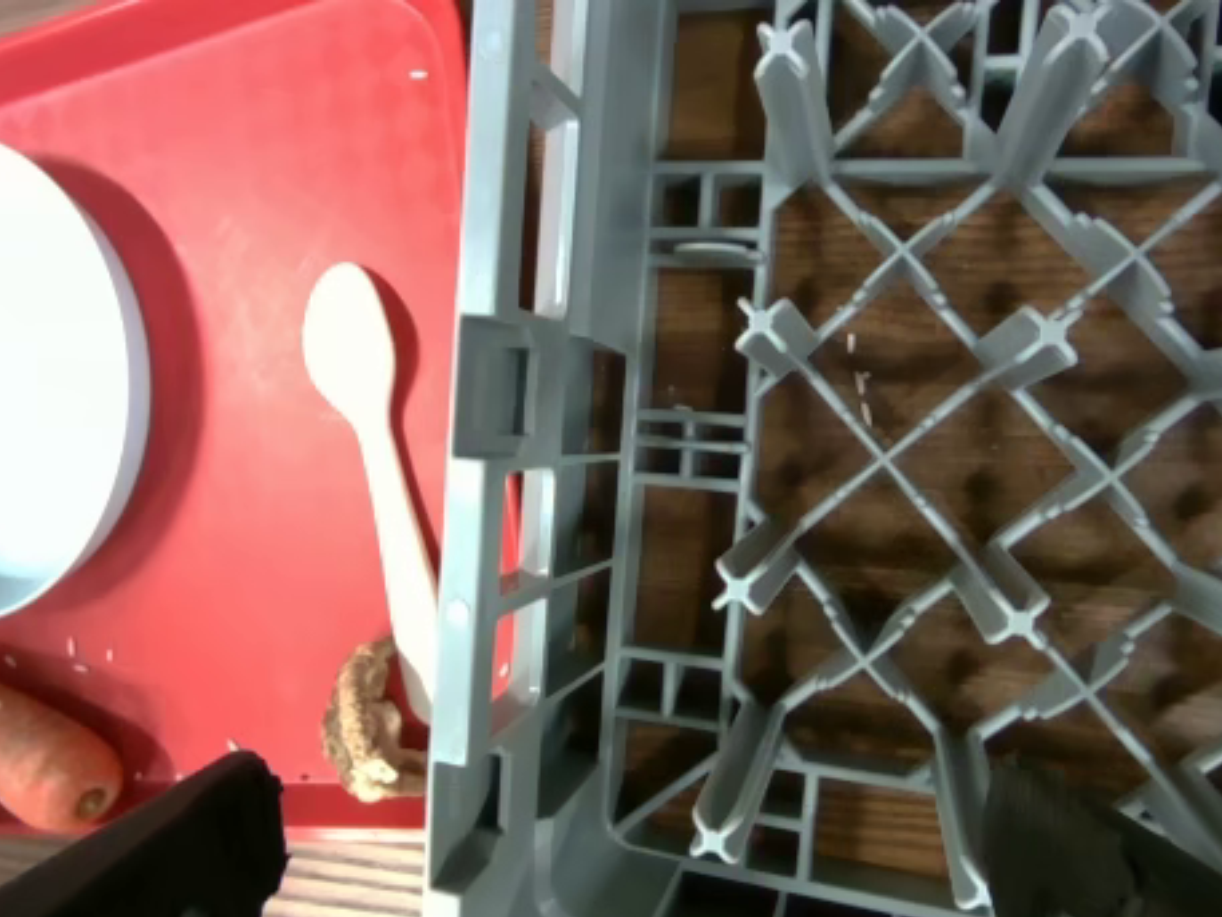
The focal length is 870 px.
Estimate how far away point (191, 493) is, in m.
0.32
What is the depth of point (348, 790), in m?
0.28
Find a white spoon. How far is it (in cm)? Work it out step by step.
Location: (348, 335)
Opposite edges: (332, 267), (422, 721)
Size in the image = sqrt((422 - 332)^2 + (721 - 267)^2) = 463 px
Physical size: about 15.7 cm
Distance = focal length * physical size / size in the image = 870 * 15.7 / 463 = 29.5 cm
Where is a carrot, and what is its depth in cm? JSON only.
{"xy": [44, 763], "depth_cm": 31.7}
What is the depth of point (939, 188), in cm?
23.9
